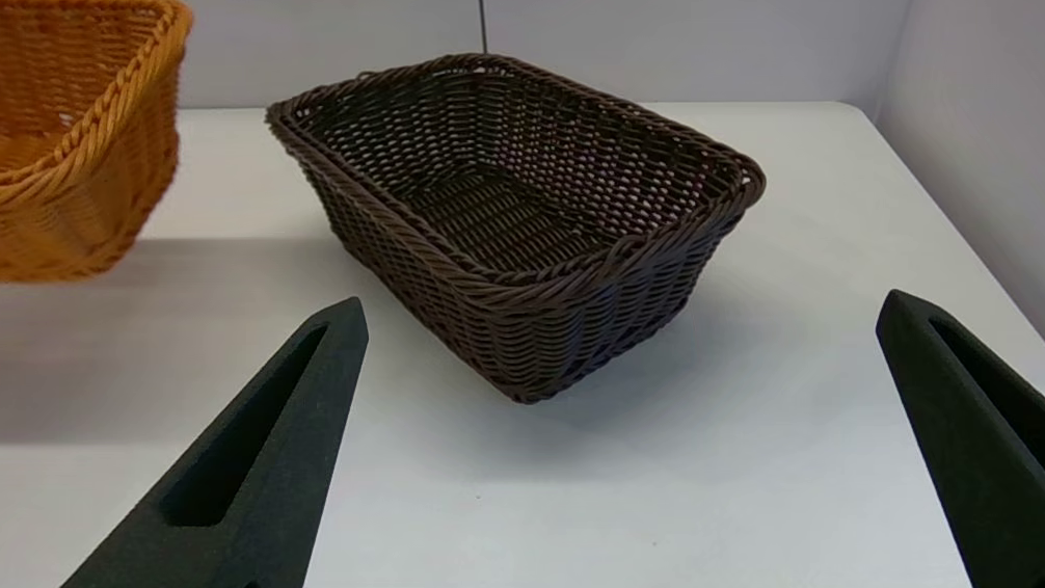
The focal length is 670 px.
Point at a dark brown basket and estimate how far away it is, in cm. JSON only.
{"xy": [516, 204], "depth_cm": 53.2}
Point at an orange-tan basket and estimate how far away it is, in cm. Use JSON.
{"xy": [29, 141], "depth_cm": 46.8}
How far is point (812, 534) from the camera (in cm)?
31.5
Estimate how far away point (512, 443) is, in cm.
36.4
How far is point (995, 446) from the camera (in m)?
0.089
